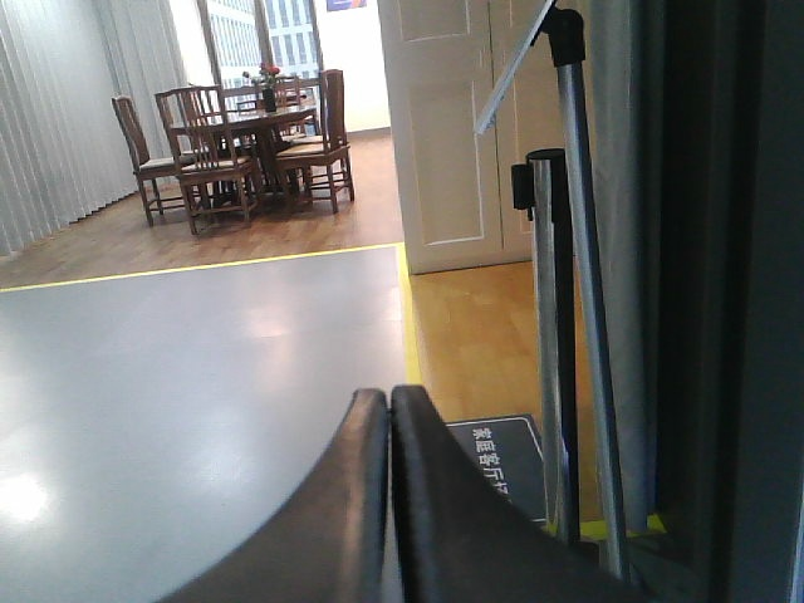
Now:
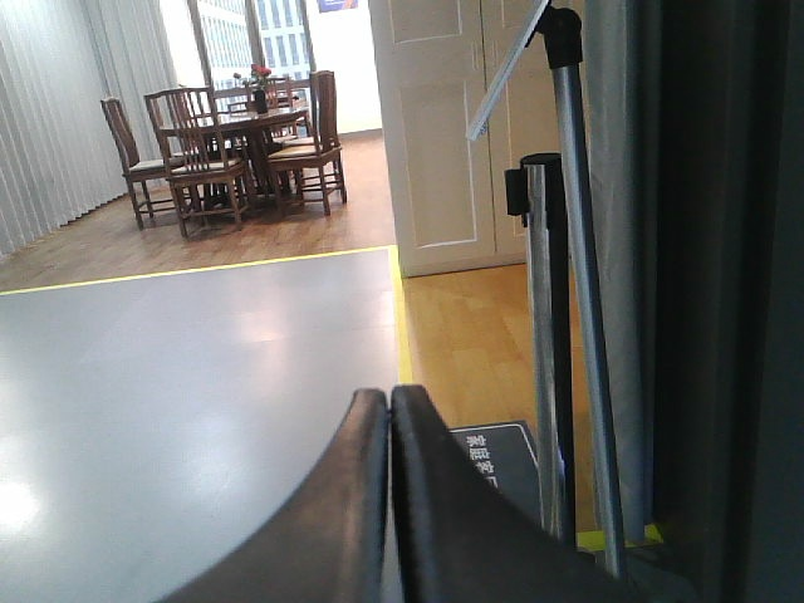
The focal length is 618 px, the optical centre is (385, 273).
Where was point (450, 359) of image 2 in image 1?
[456, 355]
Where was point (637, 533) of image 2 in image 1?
[640, 523]
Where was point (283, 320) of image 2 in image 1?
[291, 316]
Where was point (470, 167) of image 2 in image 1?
[477, 165]
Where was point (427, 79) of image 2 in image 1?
[435, 77]
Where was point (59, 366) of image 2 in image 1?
[71, 360]
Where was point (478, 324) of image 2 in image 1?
[484, 320]
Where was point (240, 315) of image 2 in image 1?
[249, 311]
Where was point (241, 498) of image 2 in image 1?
[251, 488]
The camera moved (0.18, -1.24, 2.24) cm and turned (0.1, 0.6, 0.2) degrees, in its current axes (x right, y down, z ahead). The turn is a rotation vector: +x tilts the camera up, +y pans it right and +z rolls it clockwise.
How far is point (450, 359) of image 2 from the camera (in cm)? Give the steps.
In image 1: (456, 355)
Lens distortion: small
With the camera's turn undone = (456, 355) rotated by (-0.1, -0.6, -0.2) degrees = (450, 356)
Disparity in y = 356 − 359 = -3 px, too small to triangulate
Depth by eye ≈ 217.4 cm
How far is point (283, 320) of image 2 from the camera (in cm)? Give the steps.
In image 1: (291, 316)
Lens distortion: small
With the camera's turn undone = (291, 316) rotated by (-0.1, -0.6, -0.2) degrees = (285, 317)
Disparity in y = 317 − 320 = -3 px, too small to triangulate
Depth by eye ≈ 267.3 cm
